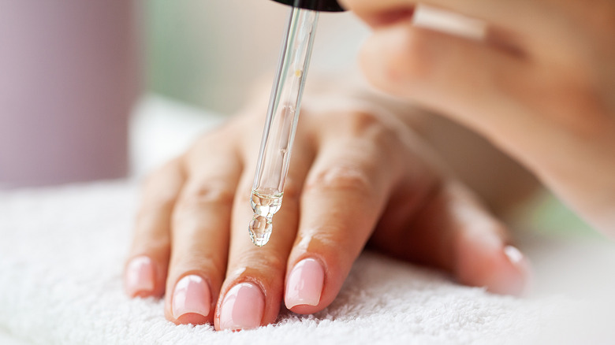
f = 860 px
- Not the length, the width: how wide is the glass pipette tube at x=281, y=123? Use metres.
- 0.007 metres
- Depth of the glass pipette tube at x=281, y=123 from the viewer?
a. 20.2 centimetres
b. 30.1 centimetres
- a
